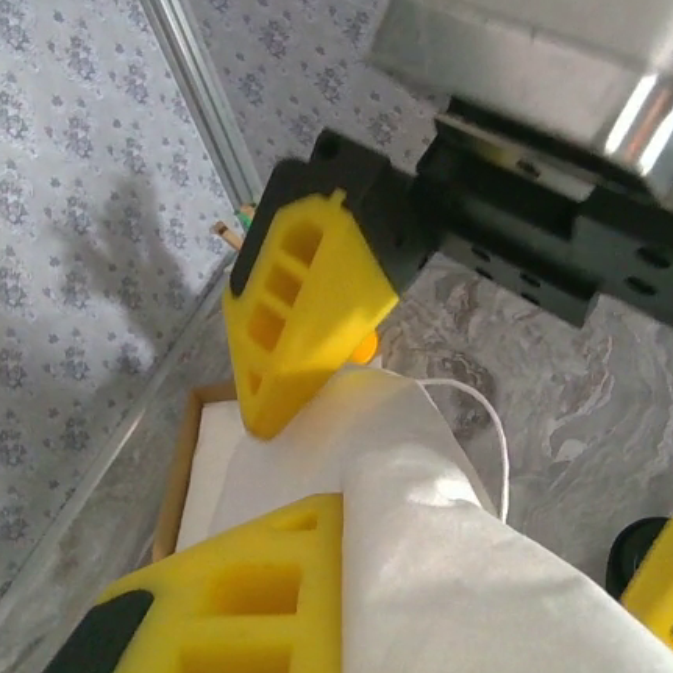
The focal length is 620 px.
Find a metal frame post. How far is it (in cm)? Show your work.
Position in the image: (180, 52)
Edge pixels: (170, 68), (207, 52)
Apparent size = √((207 - 170)² + (68 - 52)²) = 40 px
Real size ≈ 5.3 cm
Distance from the camera = focal length × real size / apparent size = 620 × 5.3 / 40 = 82.2 cm
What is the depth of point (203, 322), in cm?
87.0
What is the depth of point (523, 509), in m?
0.58
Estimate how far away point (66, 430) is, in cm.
72.2
